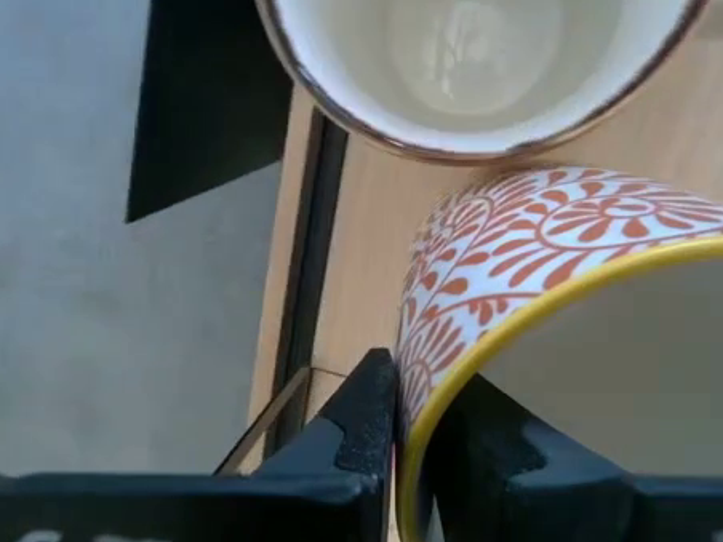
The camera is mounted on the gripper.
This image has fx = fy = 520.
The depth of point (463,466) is 7.2 cm.
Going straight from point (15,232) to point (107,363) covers 39.3 cm.
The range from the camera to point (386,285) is 24.5 cm.
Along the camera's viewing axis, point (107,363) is 129.6 cm out.
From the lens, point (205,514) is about 3.5 cm away.
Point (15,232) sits 125.6 cm from the camera.
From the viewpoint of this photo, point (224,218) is 114.1 cm away.
